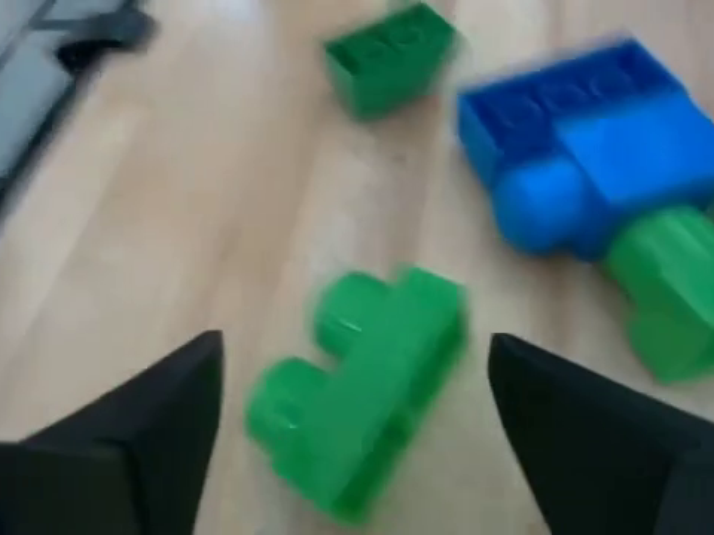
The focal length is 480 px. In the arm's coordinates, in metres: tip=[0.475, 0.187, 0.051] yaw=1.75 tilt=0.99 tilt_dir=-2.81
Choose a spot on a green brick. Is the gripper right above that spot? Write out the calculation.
Green brick: at (332, 418)
Spot straight below the gripper: (367, 363)
Gap right in the image ≈ -0.009 m
Gap up in the image ≈ -0.013 m
Image right, in the arm's axes = (cos(yaw), sin(yaw)) = (cos(1.75), sin(1.75)) = (-0.178, 0.984)
Image up, in the arm's axes = (-sin(yaw), cos(yaw)) = (-0.984, -0.178)
Move = gap right × image right + gap up × image up = -0.009 × (-0.178, 0.984) + (-0.013) × (-0.984, -0.178) = (0.014, -0.007) m
Target = tip + move = (0.475, 0.187) + (0.014, -0.007) = (0.489, 0.180) m
Distance to move = √(0.014² + (-0.007)²) = 0.016 m
Lined up (within 0.02 m)? 0.016 < 0.02, so yes
